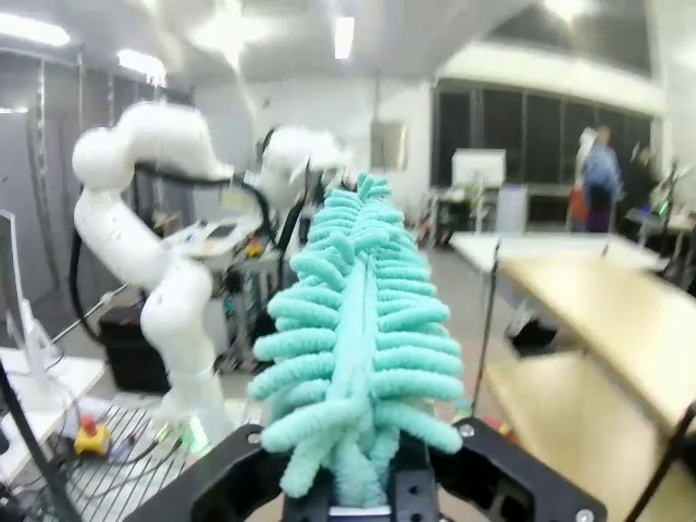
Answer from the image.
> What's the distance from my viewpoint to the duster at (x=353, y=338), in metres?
The depth is 0.102 metres.
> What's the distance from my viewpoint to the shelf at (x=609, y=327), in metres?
The depth is 0.313 metres.
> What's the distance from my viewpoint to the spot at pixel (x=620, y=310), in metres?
The depth is 0.347 metres.
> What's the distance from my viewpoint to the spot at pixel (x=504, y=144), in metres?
The depth is 6.254 metres.
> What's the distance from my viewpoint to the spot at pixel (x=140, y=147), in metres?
The depth is 0.655 metres.
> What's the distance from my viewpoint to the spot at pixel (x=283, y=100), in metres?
The depth is 5.474 metres.
